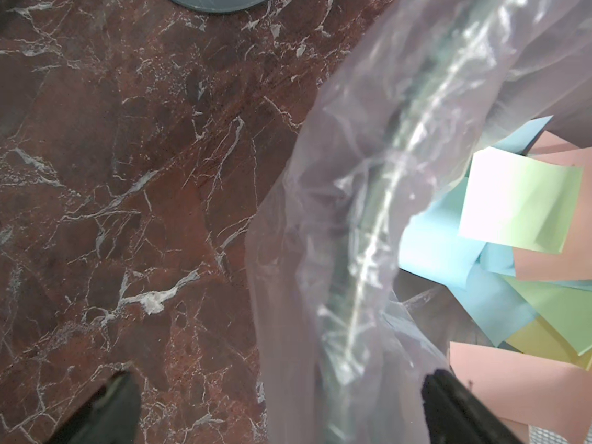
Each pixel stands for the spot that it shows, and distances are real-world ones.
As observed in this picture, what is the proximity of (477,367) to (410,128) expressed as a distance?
214 millimetres

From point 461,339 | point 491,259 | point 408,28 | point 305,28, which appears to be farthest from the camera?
point 305,28

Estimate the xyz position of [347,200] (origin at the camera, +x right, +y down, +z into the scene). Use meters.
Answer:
(0.010, -0.004, 0.068)

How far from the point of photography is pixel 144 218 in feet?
1.16

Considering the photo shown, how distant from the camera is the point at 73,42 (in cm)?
34.6

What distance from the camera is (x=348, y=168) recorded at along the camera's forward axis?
68 mm

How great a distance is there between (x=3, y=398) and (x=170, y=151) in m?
0.30

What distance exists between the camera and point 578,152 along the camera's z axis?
0.716ft

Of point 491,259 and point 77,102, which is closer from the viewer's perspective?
point 491,259

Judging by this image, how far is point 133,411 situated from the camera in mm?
97

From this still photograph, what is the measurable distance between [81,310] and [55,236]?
7.7 cm

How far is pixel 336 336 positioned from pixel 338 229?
19 mm

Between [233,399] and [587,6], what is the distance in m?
0.37

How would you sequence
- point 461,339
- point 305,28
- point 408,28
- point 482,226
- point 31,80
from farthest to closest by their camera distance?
point 31,80, point 305,28, point 461,339, point 482,226, point 408,28

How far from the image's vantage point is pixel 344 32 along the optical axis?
1.073 feet

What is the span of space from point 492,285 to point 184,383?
0.29 metres

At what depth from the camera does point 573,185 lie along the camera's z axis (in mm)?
216

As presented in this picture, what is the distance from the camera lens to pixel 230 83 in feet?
1.11

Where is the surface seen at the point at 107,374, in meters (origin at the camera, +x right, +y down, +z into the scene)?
(-0.191, 0.143, 0.364)

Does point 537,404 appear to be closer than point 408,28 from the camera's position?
No

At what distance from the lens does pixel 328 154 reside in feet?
0.23

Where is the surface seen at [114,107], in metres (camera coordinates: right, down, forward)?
(-0.189, -0.112, 0.347)

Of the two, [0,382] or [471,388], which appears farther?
[0,382]
